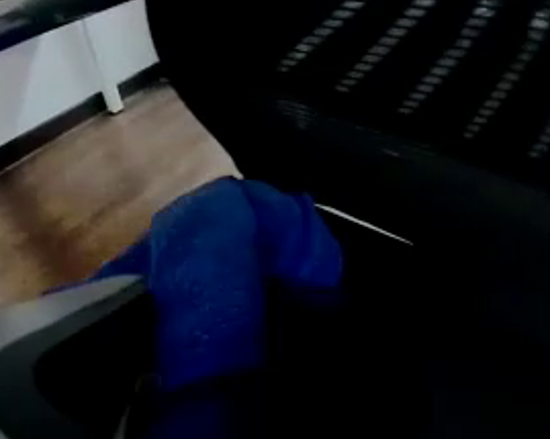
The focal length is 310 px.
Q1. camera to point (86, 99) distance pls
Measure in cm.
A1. Approximately 110.6 cm.

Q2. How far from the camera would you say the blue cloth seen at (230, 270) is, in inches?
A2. 3.7 in, roughly.

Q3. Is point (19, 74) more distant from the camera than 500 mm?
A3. yes

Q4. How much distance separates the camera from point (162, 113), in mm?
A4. Maybe 1204 mm.

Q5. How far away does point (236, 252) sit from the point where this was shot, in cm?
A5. 9.8 cm.

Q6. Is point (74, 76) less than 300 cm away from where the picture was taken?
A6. yes

